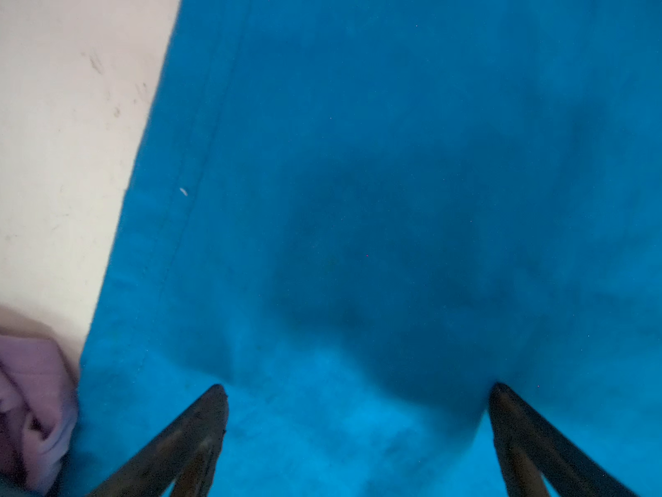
estimated depth of pixel x=375, y=166:
9 centimeters
farther from camera (pixel x=543, y=53 vs pixel x=257, y=319):
Pixel x=257, y=319
pixel x=156, y=446 ↔ pixel x=444, y=76 distance:
12 centimeters
pixel x=543, y=53 distance from pixel x=257, y=319:
12 centimeters
